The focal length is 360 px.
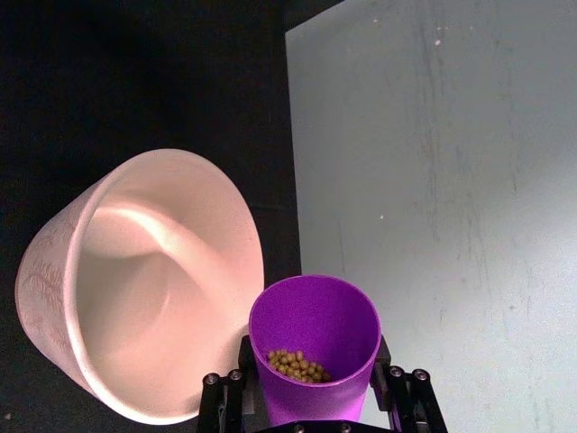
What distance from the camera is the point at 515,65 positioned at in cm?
61.4

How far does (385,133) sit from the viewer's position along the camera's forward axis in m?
0.712

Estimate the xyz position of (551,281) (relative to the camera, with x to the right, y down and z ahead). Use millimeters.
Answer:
(431, 106, 576)

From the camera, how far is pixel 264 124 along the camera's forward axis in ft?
1.356

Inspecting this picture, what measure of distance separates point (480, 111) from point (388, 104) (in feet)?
0.555

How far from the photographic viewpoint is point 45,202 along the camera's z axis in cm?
19.7

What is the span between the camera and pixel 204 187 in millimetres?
215

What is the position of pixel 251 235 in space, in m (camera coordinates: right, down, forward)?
(-0.024, 0.012, 0.235)

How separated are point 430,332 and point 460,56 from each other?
0.516 metres

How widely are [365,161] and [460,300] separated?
320mm

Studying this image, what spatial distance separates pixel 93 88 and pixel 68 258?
14.9 centimetres

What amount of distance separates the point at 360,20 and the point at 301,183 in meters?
0.367

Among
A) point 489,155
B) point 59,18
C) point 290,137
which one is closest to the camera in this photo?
point 59,18

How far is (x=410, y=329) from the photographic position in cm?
67.4

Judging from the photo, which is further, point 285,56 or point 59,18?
point 285,56

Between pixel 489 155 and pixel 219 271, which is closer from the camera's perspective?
pixel 219 271

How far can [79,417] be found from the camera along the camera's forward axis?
201mm

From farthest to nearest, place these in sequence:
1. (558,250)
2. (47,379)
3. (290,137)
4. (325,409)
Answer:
1. (558,250)
2. (290,137)
3. (47,379)
4. (325,409)

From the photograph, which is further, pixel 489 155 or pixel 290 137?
pixel 489 155

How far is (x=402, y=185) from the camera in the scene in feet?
2.271

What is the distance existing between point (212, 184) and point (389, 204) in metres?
0.547

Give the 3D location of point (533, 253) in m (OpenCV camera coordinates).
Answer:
(0.411, 0.062, 0.589)

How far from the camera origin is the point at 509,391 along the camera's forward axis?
1.948 ft
